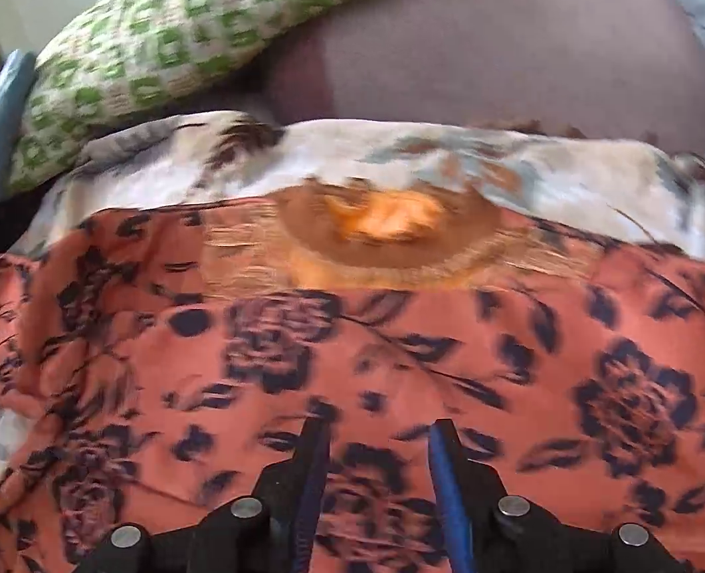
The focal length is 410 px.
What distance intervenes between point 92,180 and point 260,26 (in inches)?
10.94

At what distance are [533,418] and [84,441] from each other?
0.27 m

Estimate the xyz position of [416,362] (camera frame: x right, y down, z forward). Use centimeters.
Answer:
(3.3, 3.9, 20.6)

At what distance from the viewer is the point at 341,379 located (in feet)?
0.68

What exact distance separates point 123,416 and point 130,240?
5.61 inches

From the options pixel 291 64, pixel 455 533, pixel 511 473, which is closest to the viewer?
pixel 455 533

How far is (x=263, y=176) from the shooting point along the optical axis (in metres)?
0.37

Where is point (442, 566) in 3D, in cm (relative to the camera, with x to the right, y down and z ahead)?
(4.0, 12.6, 15.0)

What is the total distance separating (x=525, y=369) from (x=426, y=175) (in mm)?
196

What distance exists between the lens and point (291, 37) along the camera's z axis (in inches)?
15.51

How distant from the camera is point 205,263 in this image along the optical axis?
0.30 m

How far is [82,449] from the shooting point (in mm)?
209

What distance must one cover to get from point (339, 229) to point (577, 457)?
205 mm

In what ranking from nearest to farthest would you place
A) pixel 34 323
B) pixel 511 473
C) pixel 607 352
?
pixel 511 473 → pixel 607 352 → pixel 34 323

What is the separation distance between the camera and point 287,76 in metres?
0.43

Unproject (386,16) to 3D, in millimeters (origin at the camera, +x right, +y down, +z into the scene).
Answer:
(31, -287, 363)

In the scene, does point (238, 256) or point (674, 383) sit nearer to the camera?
point (674, 383)

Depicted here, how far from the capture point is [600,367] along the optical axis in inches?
7.47

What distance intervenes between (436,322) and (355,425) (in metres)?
0.07

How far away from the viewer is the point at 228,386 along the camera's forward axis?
21.6 cm

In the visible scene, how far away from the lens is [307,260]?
275mm

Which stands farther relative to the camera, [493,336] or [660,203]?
[660,203]
